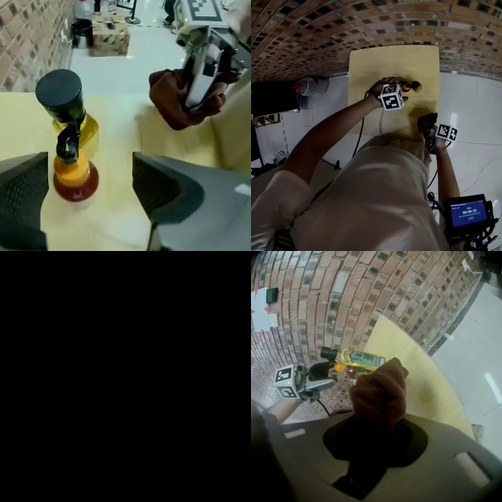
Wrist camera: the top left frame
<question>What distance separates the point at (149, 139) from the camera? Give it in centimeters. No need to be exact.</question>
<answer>Close to 30 cm.</answer>
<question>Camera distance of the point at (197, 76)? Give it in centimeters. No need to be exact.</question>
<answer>I'd say 19 cm.</answer>
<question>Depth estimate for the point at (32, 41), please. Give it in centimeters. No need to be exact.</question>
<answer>Depth: 42 cm.</answer>
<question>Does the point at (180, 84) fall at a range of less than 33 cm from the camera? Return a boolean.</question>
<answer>true</answer>
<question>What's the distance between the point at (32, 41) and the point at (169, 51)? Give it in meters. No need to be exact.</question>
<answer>Somewhere around 1.72 m.</answer>
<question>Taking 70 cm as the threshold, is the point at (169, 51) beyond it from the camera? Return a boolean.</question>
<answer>true</answer>
